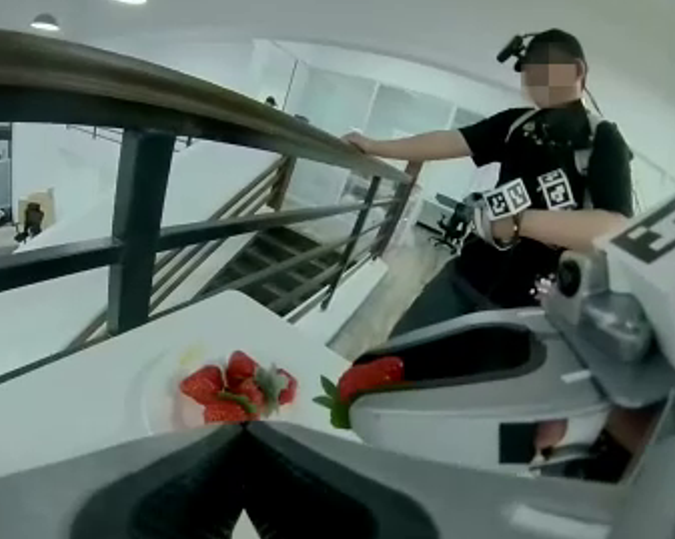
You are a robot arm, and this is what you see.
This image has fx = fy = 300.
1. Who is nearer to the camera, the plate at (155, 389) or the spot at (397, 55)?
plate at (155, 389)
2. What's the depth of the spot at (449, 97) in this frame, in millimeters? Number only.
3763
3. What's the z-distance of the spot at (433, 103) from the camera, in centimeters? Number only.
408.2
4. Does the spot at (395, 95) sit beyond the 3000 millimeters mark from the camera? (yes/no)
Yes.
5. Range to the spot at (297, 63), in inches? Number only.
153.7
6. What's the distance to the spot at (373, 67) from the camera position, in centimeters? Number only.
366.6
